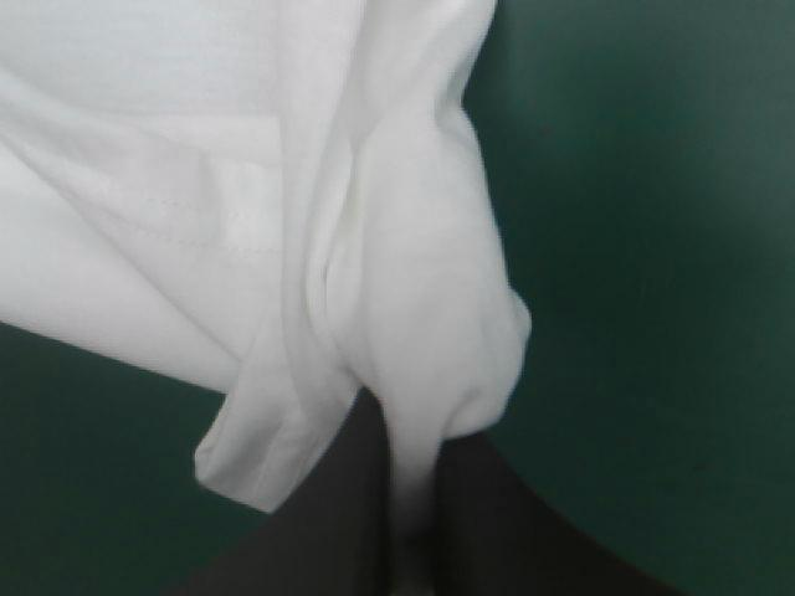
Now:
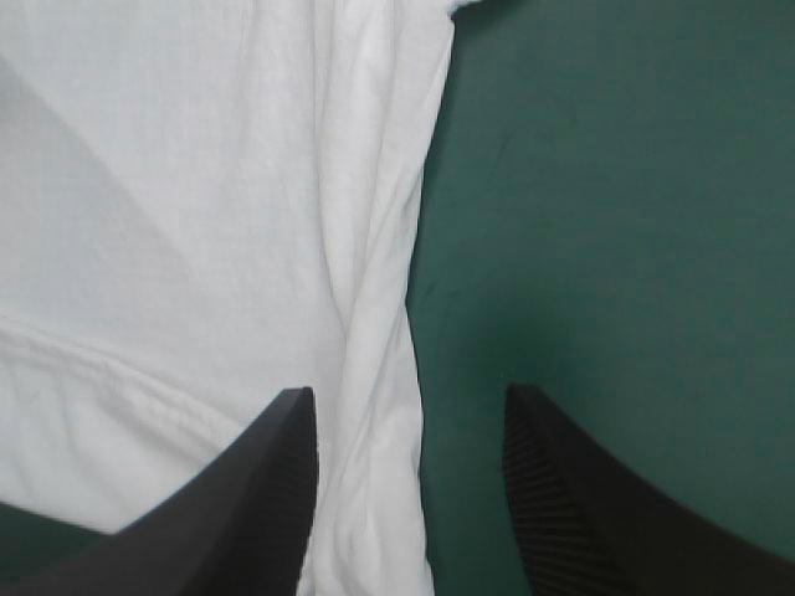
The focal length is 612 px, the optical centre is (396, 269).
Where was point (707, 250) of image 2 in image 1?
out of view
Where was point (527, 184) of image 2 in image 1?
out of view
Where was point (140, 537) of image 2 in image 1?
on the gripper
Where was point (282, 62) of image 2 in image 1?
out of view
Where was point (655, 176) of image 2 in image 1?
out of view
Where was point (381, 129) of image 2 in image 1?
out of view
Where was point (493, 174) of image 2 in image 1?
out of view
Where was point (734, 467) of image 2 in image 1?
out of view
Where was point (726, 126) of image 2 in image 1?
out of view
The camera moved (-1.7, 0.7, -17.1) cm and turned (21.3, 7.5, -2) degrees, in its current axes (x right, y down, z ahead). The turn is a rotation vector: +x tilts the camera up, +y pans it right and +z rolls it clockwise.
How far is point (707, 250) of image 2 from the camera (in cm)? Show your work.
Same point in image 1: out of view, so can't triangulate
Depth by eye ≈ 30.3 cm
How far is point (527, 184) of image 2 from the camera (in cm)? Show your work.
Same point in image 1: out of view, so can't triangulate
Depth by eye ≈ 32.2 cm
